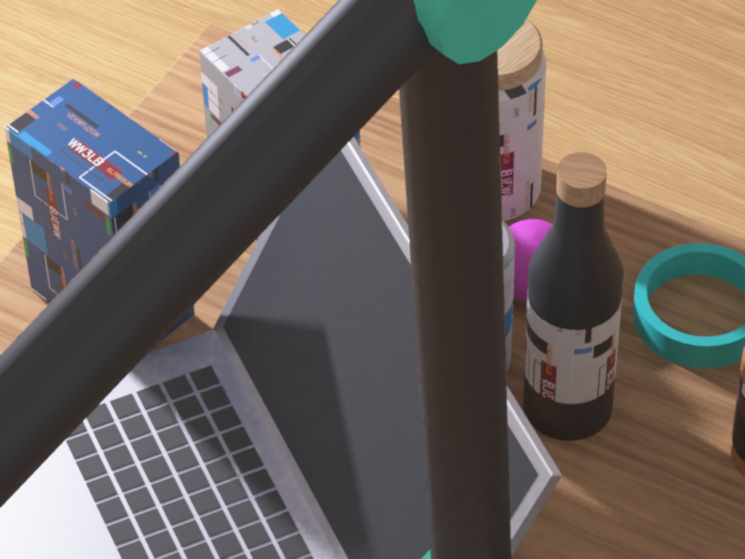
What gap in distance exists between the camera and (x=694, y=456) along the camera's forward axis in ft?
6.04

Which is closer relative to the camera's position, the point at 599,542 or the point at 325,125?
the point at 325,125

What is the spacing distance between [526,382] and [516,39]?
0.23 metres

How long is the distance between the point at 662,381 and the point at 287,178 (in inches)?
30.71

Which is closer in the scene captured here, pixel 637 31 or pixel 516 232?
pixel 516 232

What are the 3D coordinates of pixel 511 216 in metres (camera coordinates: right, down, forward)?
(0.098, -0.044, 1.969)

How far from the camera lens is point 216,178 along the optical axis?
113.8cm

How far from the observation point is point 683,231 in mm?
1969

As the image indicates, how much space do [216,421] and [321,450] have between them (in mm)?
92

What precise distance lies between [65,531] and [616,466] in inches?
14.25

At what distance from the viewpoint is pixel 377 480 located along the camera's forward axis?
174.0 cm

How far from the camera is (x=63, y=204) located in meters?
1.82

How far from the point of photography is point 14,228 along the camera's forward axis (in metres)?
2.85

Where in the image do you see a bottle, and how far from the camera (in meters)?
(573,310), 1.748 meters

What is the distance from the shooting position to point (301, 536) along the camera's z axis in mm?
1787

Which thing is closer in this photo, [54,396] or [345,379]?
[54,396]

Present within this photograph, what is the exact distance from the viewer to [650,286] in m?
1.92

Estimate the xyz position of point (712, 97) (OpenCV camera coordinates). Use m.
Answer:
(0.360, -0.193, 2.958)
